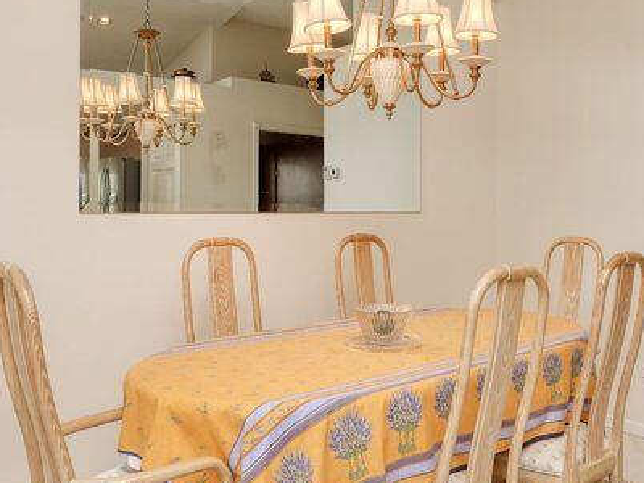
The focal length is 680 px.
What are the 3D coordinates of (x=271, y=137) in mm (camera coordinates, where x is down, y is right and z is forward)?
(-522, -251, 3480)

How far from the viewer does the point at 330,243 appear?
3592 mm

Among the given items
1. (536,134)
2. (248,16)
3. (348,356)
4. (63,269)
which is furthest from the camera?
(536,134)

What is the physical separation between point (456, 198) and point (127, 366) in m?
2.22

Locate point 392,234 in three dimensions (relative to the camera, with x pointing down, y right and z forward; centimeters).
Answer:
(-4, 40, 387)

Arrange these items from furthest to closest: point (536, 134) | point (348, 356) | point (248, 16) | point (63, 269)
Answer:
1. point (536, 134)
2. point (248, 16)
3. point (63, 269)
4. point (348, 356)

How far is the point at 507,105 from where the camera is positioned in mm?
4329

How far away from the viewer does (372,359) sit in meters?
2.05

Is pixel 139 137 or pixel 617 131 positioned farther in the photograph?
pixel 617 131

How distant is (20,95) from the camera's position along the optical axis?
2651mm

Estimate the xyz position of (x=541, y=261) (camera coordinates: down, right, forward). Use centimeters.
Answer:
(12, 137, 416)

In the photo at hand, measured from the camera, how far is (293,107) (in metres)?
3.57

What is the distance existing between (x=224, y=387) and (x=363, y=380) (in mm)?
360

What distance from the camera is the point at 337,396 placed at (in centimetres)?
167

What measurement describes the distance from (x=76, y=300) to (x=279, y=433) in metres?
1.53

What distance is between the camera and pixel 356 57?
98.5 inches

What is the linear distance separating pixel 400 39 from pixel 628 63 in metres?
1.29

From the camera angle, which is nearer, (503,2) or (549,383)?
(549,383)

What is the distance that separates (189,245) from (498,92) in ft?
7.81

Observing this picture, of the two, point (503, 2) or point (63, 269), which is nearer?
point (63, 269)

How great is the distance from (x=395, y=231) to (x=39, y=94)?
198 cm

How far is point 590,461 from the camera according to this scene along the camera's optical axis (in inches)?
79.7

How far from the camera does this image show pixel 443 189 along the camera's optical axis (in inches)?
163
